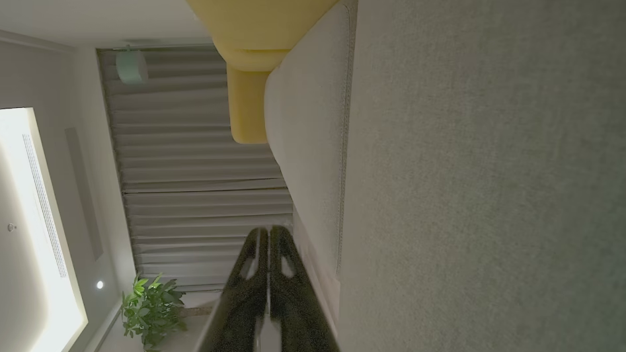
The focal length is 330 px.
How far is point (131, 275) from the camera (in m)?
4.254
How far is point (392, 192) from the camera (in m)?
0.255
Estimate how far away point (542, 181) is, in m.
0.129
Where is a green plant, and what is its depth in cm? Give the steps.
Pixel: (151, 305)
Endpoints: (125, 333), (176, 289)
Size in pixels = sqrt((176 - 125)^2 + (333 - 289)^2) = 67 px
Real size ≈ 70.8 cm
Depth = focal length * real size / size in pixels = 330 * 70.8 / 67 = 348.7 cm
